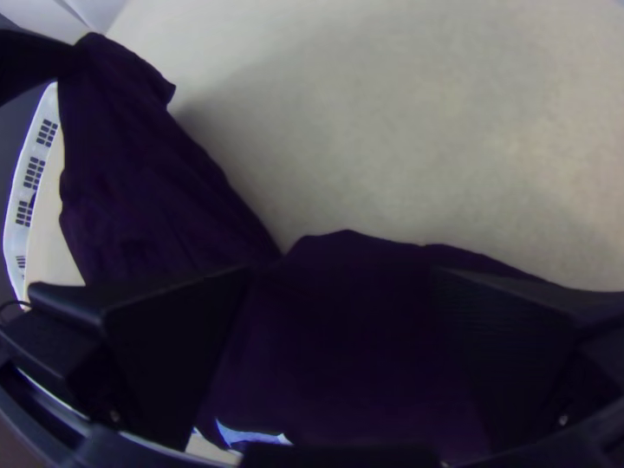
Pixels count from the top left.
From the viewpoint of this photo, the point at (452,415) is 0.14m away.
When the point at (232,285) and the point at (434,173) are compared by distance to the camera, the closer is the point at (232,285).
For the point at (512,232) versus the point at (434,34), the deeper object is the point at (434,34).
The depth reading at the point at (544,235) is 0.14m.
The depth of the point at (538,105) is 0.15m.
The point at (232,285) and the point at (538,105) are 0.22m apart.
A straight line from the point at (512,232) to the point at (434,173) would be 0.06m long.
